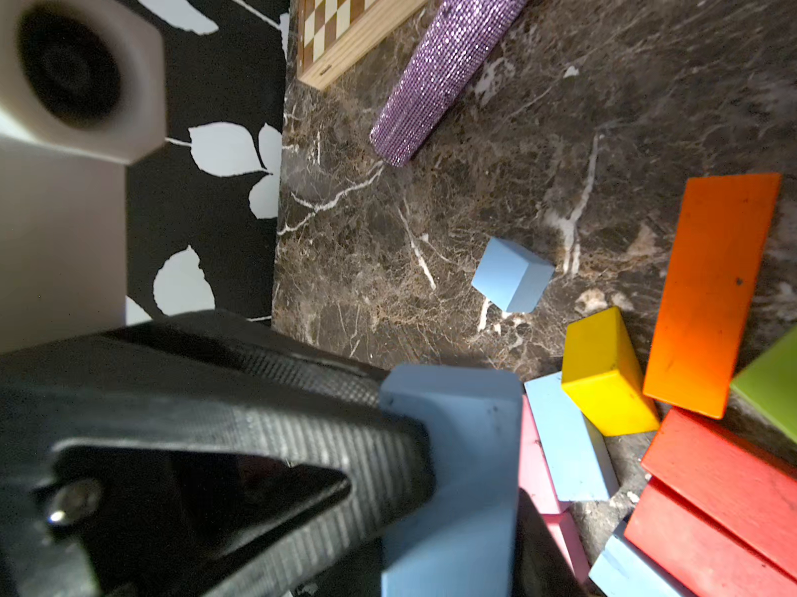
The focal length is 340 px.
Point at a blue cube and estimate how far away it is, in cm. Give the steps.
Position in the image: (513, 274)
Edges: (480, 262), (542, 294)
Apparent size = sqrt((542 - 480)^2 + (294 - 262)^2) = 70 px
True size: about 4.1 cm
Depth = focal length * true size / apparent size = 340 * 4.1 / 70 = 19.9 cm
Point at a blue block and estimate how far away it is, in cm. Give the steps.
Position in the image: (573, 442)
Edges: (542, 447), (598, 431)
Apparent size = sqrt((598 - 542)^2 + (447 - 431)^2) = 58 px
True size: about 3.0 cm
Depth = focal length * true size / apparent size = 340 * 3.0 / 58 = 17.6 cm
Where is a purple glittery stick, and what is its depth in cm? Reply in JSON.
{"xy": [469, 26], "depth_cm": 20.2}
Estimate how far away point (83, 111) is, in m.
0.062
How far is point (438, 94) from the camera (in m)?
0.234
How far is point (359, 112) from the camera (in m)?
0.349
